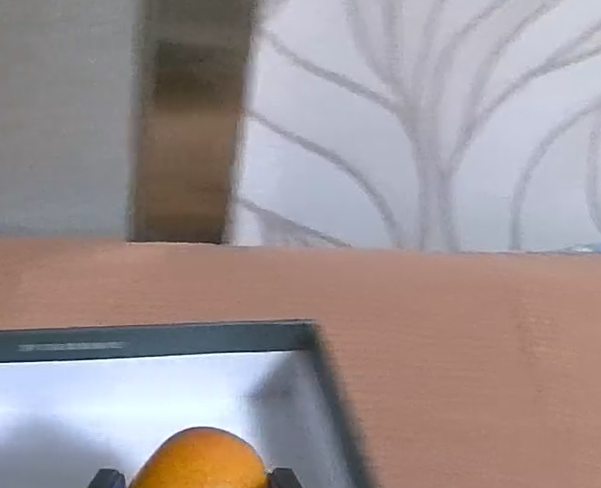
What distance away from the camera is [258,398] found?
0.848 ft

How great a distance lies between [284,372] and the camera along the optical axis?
0.838ft

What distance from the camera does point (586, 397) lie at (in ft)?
1.035

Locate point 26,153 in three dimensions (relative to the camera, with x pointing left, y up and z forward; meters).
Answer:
(0.149, 0.053, 0.352)

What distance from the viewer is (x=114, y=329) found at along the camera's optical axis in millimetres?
232

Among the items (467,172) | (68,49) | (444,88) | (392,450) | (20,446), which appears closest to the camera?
(20,446)

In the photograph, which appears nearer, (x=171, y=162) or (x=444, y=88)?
(x=171, y=162)

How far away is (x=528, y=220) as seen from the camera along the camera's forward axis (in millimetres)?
521

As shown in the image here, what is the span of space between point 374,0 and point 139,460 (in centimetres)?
29.8

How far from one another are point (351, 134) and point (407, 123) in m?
0.040

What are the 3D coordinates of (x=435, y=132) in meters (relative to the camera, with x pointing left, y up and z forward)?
(-0.094, 0.078, 0.461)

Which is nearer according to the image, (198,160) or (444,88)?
(198,160)

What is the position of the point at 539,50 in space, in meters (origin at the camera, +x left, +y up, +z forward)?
(-0.166, 0.134, 0.433)

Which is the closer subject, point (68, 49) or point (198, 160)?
point (68, 49)

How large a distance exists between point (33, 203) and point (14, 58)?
0.091m

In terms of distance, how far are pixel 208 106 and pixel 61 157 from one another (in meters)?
0.087

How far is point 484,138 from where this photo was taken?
0.470 metres

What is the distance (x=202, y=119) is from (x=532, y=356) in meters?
0.210

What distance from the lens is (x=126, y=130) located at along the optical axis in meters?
0.356

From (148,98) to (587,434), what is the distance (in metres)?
0.276

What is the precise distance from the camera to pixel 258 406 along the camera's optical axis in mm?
259

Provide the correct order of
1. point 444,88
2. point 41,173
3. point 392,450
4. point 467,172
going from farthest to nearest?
point 467,172 > point 444,88 > point 41,173 > point 392,450

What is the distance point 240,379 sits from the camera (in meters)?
0.253
